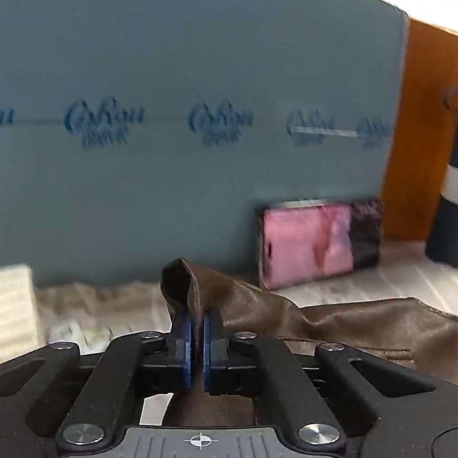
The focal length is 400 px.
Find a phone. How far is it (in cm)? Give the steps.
Pixel: (307, 240)
Edge pixels: (319, 201), (321, 278)
Size in the image = √((321 − 319)² + (278 − 201)²) = 77 px
Real size ≈ 7.2 cm
Distance from the camera = focal length × real size / size in the image = 400 × 7.2 / 77 = 37.4 cm
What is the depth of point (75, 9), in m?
0.220
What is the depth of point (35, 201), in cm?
25.3
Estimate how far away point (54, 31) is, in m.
0.219
